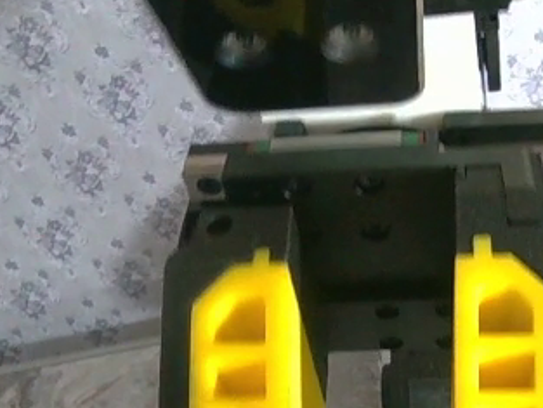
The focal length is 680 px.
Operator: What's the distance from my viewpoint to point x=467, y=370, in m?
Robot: Depth: 0.120 m.
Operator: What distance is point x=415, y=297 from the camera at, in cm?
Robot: 17.2 cm, roughly.
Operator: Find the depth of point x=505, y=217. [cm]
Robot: About 13.3 cm.
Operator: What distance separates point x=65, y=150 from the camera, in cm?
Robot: The camera is 71.0 cm from point x=65, y=150.
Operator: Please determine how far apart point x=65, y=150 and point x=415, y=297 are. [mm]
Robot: About 592 mm, straight-line.
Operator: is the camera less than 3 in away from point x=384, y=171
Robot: No
